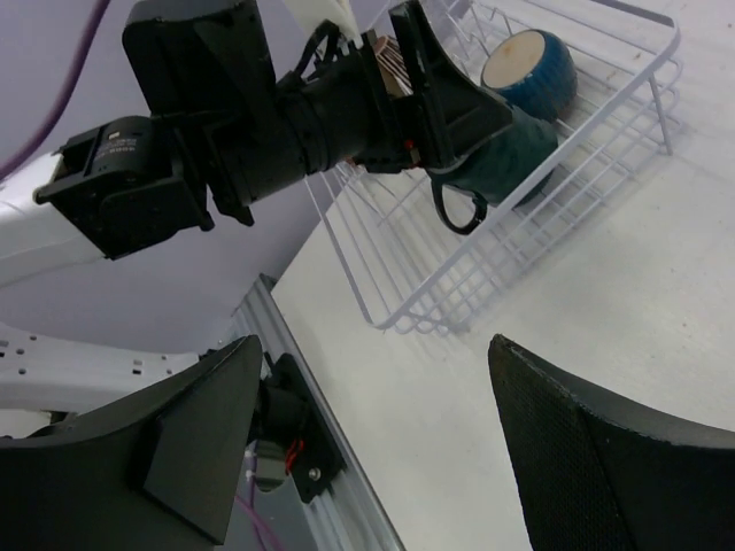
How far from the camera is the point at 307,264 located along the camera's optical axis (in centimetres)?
69.8

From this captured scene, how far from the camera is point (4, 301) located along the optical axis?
24.32 inches

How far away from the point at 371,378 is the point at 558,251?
0.794 feet

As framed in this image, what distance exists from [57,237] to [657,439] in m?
0.313

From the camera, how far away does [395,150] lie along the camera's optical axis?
1.007 ft

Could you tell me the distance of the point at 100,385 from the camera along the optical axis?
389 mm

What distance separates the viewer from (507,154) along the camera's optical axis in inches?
13.85

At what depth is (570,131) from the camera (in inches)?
17.63

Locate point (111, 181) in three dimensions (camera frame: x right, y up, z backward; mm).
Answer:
(-145, 55, -245)

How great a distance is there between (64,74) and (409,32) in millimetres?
470

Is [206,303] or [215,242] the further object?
[206,303]

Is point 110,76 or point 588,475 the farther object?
point 110,76

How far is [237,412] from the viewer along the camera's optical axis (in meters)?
0.124

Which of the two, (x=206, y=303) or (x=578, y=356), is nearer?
(x=578, y=356)

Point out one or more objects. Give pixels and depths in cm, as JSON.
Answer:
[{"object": "white worktop", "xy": [597, 287], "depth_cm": 37.3}]

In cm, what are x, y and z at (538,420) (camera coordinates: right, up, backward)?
(3.7, -3.1, -10.3)

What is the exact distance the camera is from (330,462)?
0.488 meters

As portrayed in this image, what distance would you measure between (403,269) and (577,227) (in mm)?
206
